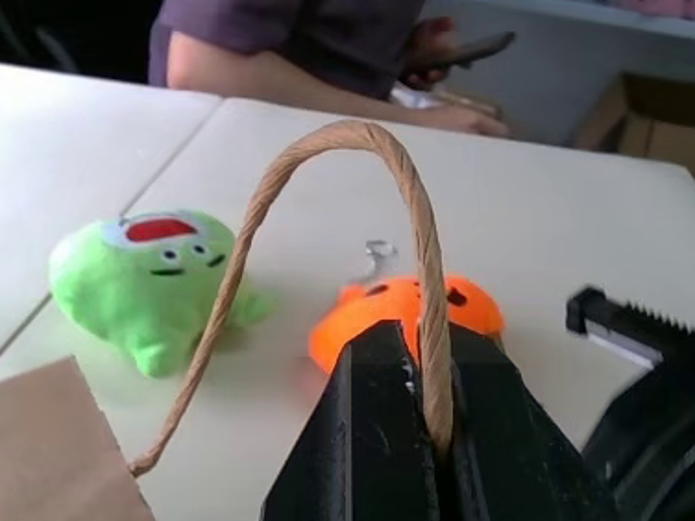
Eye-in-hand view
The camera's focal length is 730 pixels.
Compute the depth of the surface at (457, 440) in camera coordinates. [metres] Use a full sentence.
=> From the viewpoint of this photo, the surface at (457, 440) is 0.07 metres away.
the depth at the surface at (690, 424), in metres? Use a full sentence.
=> Relative to the camera, the surface at (690, 424) sits at a depth of 0.13 metres.
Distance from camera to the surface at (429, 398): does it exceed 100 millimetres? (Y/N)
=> N.
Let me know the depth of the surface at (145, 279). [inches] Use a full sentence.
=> The surface at (145, 279) lies at roughly 12 inches from the camera.
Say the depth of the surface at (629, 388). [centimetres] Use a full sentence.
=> Looking through the camera, the surface at (629, 388) is about 15 centimetres away.
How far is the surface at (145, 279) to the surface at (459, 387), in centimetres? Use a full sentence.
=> The actual distance between the surface at (145, 279) and the surface at (459, 387) is close to 25 centimetres.
